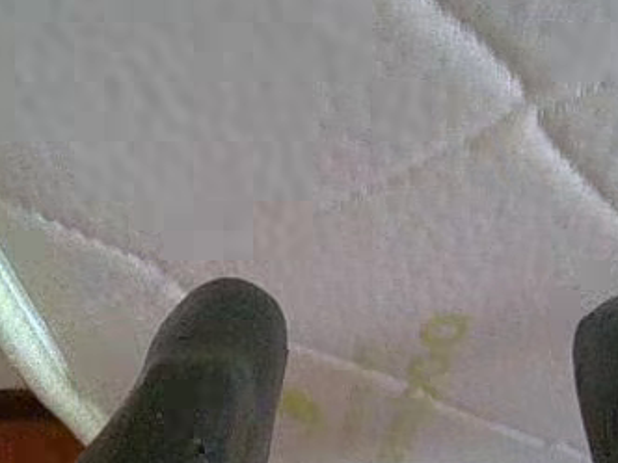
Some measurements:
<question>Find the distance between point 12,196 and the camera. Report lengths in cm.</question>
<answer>around 16.9 cm</answer>
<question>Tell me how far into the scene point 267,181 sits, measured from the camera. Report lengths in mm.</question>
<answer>around 161 mm</answer>
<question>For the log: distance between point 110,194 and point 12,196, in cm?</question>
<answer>around 2.1 cm</answer>
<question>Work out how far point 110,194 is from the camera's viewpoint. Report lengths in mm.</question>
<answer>around 167 mm</answer>
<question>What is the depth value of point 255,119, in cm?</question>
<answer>around 14.6 cm</answer>
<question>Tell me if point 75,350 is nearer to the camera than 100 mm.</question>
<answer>no</answer>
